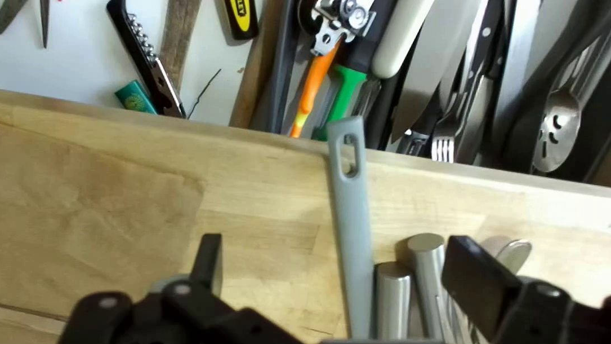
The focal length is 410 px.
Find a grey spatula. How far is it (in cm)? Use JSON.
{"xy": [353, 225], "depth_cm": 25.0}
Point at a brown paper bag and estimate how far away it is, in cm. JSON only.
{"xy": [41, 215], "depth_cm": 24.0}
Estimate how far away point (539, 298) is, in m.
0.112
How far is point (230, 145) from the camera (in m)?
0.229
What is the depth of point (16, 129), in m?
0.215
